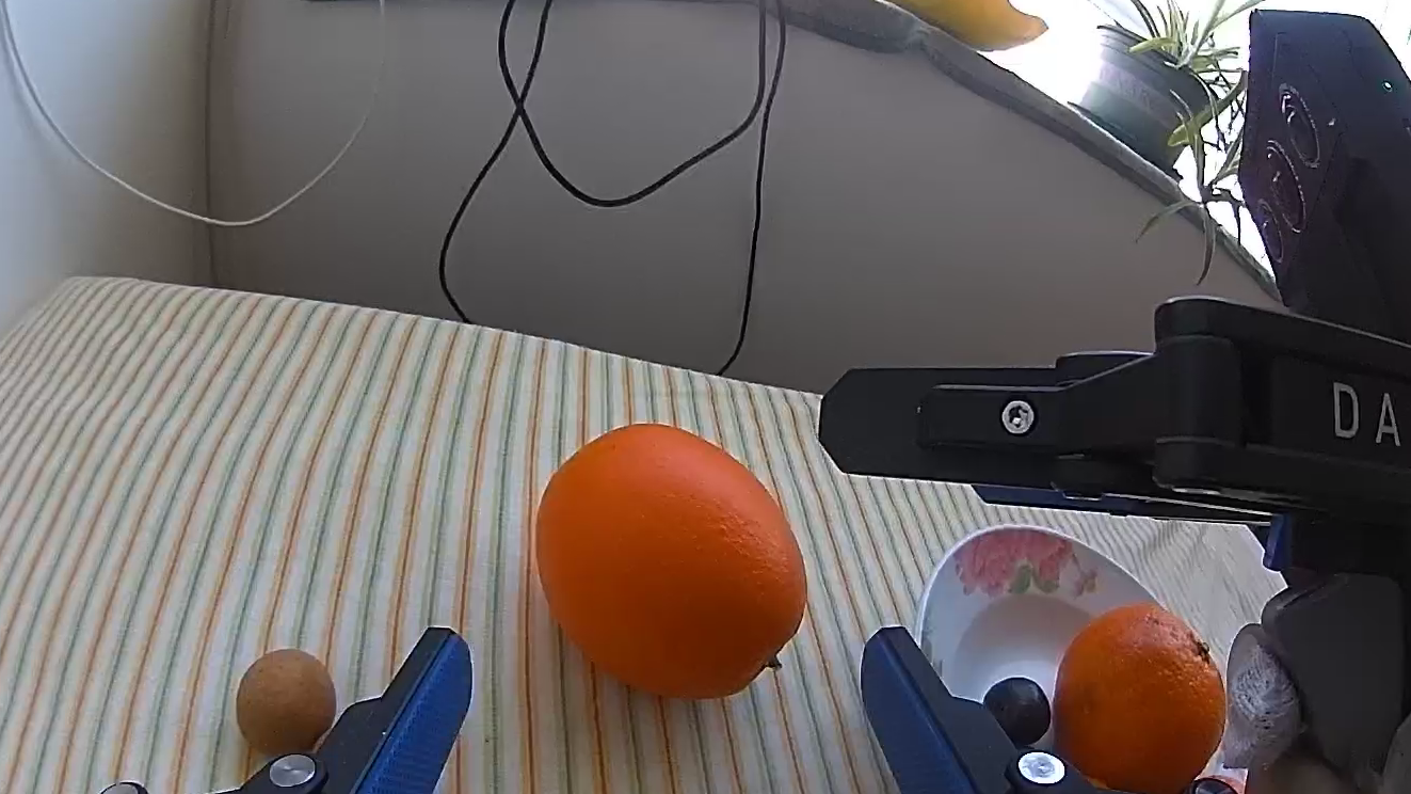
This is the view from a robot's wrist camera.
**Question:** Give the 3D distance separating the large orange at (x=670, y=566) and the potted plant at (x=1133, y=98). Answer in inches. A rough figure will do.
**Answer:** About 24 in.

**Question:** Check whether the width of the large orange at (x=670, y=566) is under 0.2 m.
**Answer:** Yes

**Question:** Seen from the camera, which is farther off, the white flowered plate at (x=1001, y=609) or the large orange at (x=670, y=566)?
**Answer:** The white flowered plate is the farther one.

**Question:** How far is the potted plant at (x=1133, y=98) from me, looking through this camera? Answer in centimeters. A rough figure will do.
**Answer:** 41 cm, roughly.

